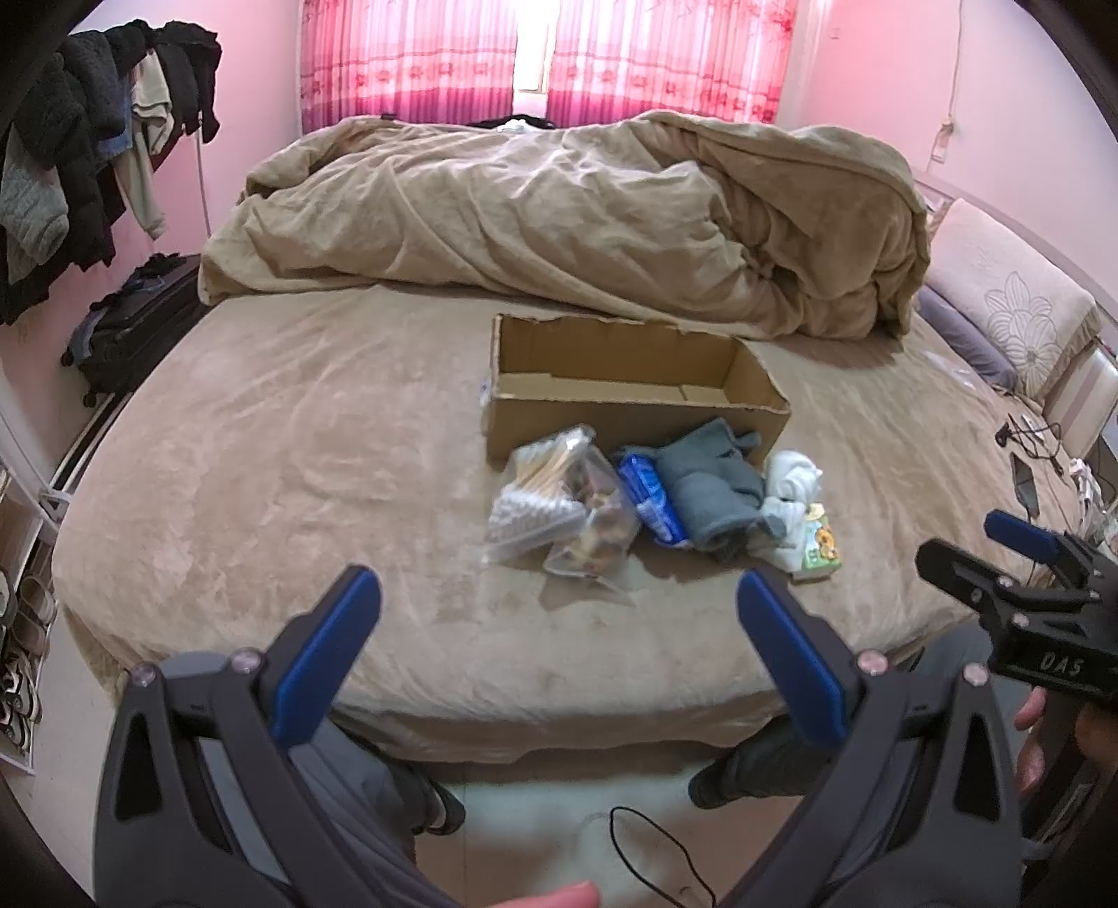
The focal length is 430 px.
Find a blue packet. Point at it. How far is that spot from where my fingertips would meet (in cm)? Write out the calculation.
Where the fingertips would meet: at (555, 563), depth ≈ 13.1 cm
Blue packet: at (638, 471), depth ≈ 29.3 cm
Forward = object depth - fingertip depth = 29.3 - 13.1 = 16.2 cm
Right of the fingertips ≈ 5.7 cm
Down from the fingertips ≈ -2.2 cm
Straight-line distance = √(forward² + right² + down²) = √(16.2² + 5.7² + (-2.2)²) = 17.3 cm
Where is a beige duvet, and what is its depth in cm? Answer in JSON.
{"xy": [305, 436], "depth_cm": 33.8}
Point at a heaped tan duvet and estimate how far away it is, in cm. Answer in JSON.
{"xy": [762, 231], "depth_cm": 51.6}
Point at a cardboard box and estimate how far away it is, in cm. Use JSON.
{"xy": [642, 383], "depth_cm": 43.7}
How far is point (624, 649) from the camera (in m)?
0.26
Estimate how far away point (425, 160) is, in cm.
52.9
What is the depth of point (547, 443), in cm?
30.0
